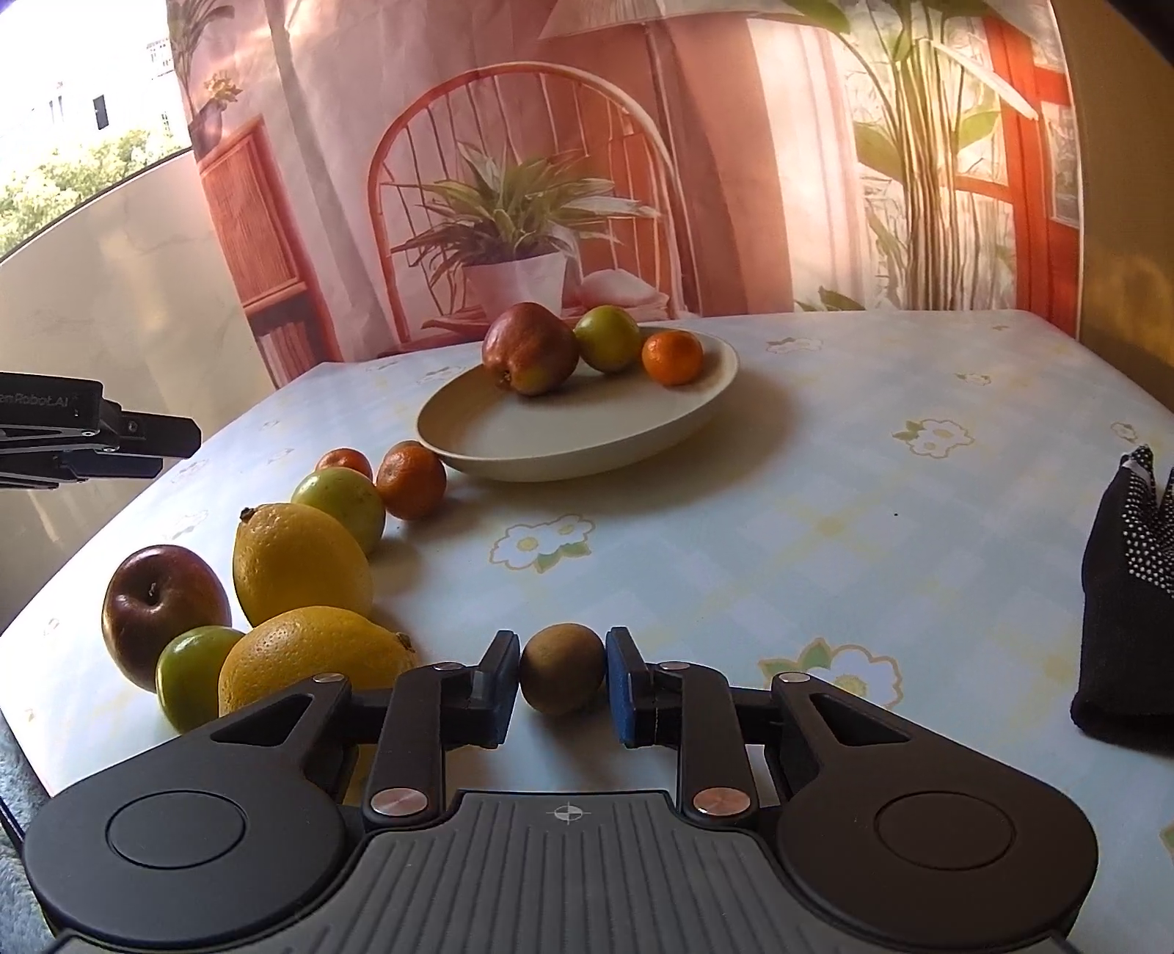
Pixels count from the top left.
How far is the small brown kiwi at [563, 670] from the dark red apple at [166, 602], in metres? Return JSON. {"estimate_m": 0.168}
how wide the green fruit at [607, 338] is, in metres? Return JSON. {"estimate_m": 0.043}
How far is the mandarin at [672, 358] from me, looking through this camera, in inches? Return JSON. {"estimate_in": 12.8}
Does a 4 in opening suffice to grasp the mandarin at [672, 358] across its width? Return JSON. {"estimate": true}
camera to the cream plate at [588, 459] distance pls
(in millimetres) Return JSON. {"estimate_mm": 246}
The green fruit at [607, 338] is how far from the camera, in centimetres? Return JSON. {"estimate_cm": 35.6}
